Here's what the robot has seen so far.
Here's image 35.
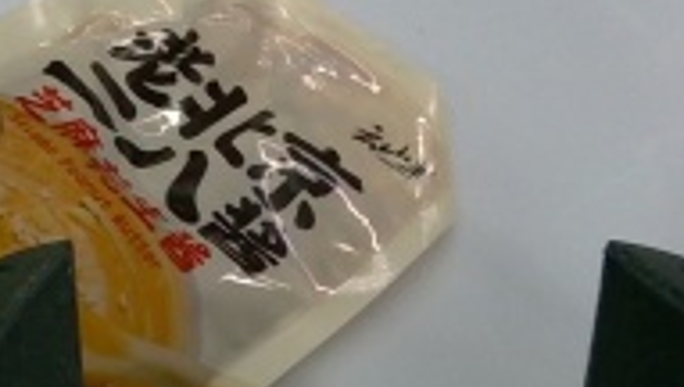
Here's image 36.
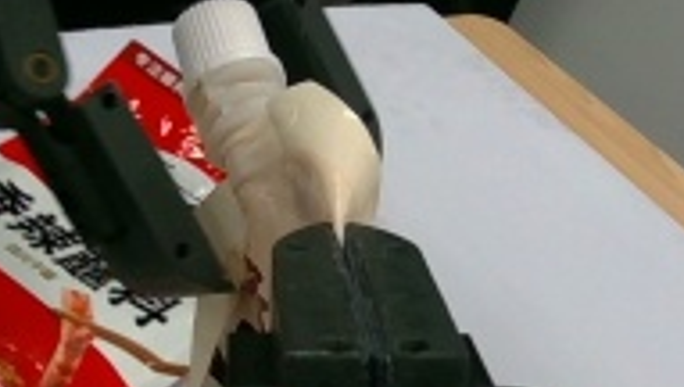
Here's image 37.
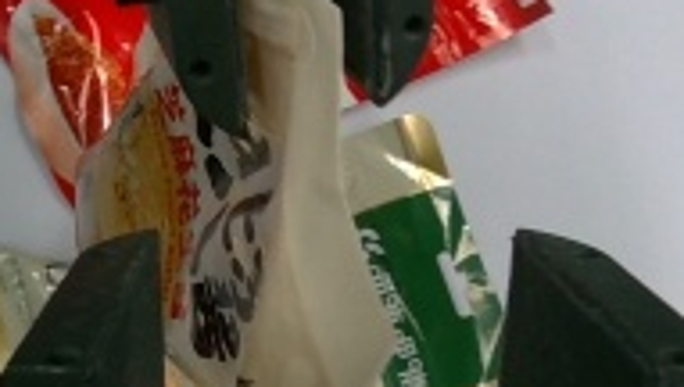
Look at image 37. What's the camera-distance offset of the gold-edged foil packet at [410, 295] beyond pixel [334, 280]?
7.2 in
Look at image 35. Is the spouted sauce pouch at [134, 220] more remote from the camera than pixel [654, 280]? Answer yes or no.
Yes
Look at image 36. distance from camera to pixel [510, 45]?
24.8 in
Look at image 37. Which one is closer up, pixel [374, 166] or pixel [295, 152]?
Pixel [295, 152]
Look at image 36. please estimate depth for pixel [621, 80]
63.8 in
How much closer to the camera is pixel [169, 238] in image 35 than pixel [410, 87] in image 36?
14.7 in
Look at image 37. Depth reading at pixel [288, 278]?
4.0 in
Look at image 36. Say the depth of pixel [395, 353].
3.0 in
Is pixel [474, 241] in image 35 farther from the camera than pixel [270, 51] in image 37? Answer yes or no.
Yes
